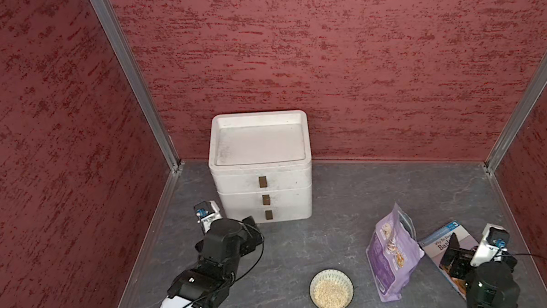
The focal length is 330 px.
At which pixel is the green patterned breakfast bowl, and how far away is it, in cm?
(331, 289), 86.7 cm
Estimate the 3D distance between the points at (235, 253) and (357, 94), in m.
0.659
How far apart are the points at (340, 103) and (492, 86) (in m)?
0.469
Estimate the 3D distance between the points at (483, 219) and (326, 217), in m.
0.510
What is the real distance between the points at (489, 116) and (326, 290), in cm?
79.2
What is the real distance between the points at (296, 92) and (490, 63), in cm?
57.8
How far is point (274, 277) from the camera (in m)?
0.944
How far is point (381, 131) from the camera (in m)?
1.159
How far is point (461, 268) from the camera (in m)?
0.699
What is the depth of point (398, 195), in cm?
115.1
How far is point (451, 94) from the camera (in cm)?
104.5
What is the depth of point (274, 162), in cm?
88.7
